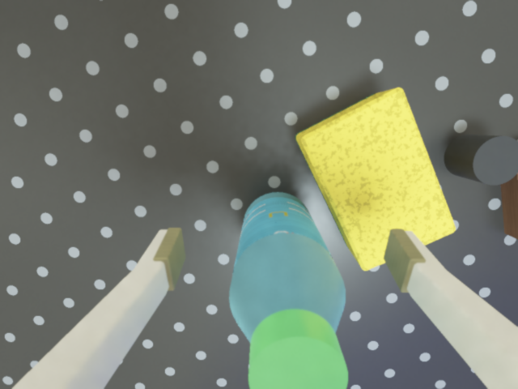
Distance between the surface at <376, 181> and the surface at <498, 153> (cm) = 7.7 cm
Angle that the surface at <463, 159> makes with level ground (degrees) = 90°
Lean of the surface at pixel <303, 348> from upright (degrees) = 90°
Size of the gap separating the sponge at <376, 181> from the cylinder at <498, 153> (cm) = 2.4 cm
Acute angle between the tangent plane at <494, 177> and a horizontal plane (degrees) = 0°
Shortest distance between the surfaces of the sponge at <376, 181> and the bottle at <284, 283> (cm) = 1.4 cm
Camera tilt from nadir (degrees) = 14°
